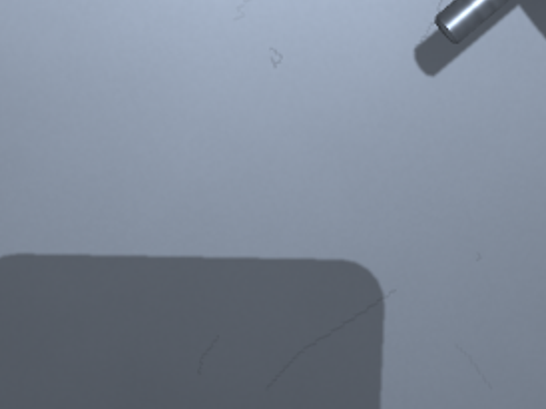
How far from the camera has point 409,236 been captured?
0.14 meters

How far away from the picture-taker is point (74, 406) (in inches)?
5.65

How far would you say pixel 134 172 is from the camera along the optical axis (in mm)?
136

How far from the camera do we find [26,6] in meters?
0.13

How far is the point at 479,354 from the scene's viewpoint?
143mm

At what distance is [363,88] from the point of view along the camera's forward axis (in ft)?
0.44

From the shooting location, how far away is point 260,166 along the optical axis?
0.445 ft

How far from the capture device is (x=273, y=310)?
14.1 centimetres

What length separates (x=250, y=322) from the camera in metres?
0.14
